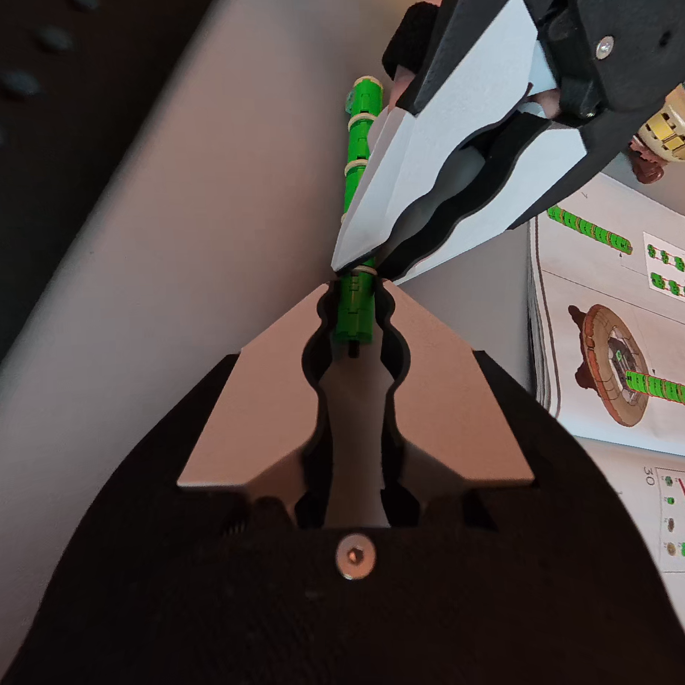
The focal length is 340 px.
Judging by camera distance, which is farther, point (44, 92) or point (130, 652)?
point (44, 92)

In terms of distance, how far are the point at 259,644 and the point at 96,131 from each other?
155 mm

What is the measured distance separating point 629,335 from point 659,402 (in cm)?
4.3

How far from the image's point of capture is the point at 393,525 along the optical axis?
0.486ft

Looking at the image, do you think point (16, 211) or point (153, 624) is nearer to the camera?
point (153, 624)

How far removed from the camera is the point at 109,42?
0.122 meters

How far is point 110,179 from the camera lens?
13.3 cm

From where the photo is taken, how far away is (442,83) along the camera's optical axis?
3.81 inches

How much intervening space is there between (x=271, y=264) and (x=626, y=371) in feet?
0.694

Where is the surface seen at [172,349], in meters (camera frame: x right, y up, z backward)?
(-0.062, -0.002, -0.132)

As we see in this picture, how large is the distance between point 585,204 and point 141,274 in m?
0.274

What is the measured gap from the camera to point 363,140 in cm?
15.3

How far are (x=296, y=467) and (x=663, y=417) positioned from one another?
239 millimetres

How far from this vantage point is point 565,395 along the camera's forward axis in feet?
0.574

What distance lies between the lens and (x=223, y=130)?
0.150m

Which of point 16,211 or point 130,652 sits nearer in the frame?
point 130,652

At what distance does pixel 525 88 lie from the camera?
0.102 metres

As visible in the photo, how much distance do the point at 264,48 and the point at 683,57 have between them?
6.81 inches

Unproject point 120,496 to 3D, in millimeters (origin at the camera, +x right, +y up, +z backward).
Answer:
(-39, -27, -66)

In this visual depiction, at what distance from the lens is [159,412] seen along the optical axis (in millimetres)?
128

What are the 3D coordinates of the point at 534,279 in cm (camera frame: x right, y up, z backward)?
(11.3, 3.8, -19.4)
